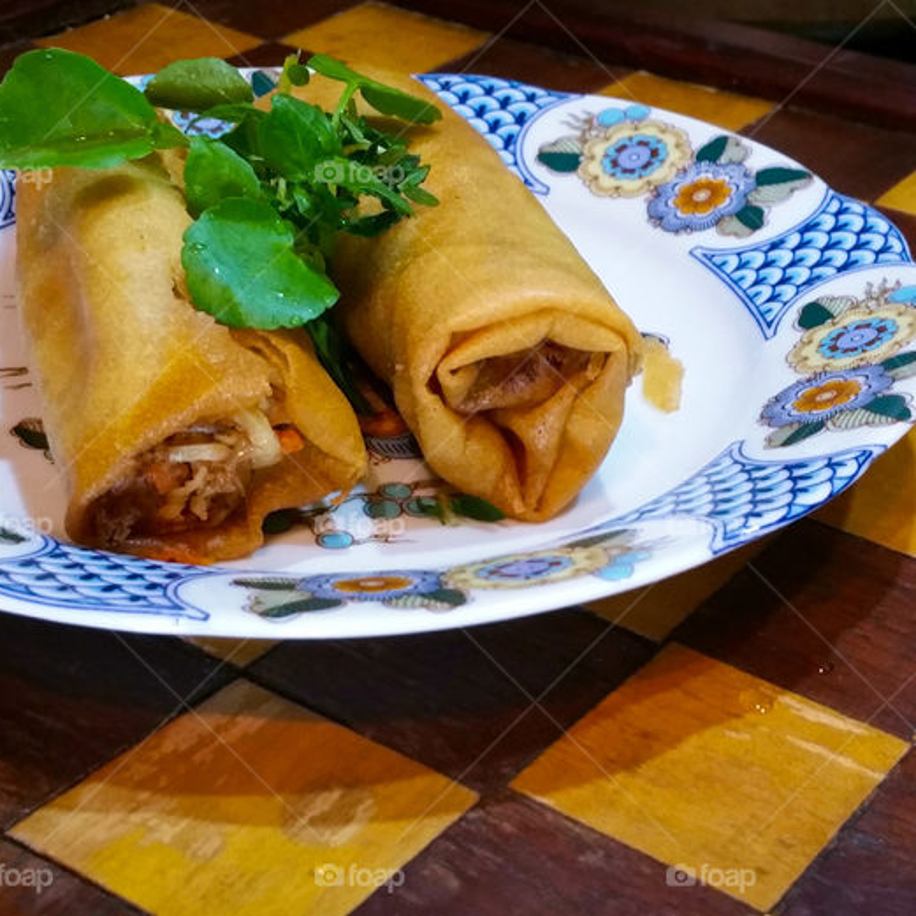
Q1. Depth to the spring roll at x=487, y=326, please. Give it in cm. No need to be exact.
A1. About 42 centimeters from the camera.

Q2. dist the spot at pixel x=756, y=647 to the spring roll at x=487, y=326? Give it in cm. No need to be exact.
A2. Close to 7 centimeters.

Q3. The watercress sprig — depth? Give it in cm. No need to be exact.
A3. Somewhere near 43 centimeters.

Q4. camera to the spot at pixel x=183, y=334 distance pls
Give it in cm. No need to be exact.
A4. About 41 centimeters from the camera.

Q5. Does the spot at pixel x=262, y=735 lie beyond 80 centimeters of the camera? (yes/no)
A5. No

Q6. Give me the depth of the spot at pixel x=97, y=382. Give it in cm. No need to be exact.
A6. Maybe 41 centimeters.

Q7. How far off is the spot at pixel x=756, y=647 from whoever took this picture? Give it in cm. No need to be exact.
A7. The spot at pixel x=756, y=647 sits about 40 centimeters away.

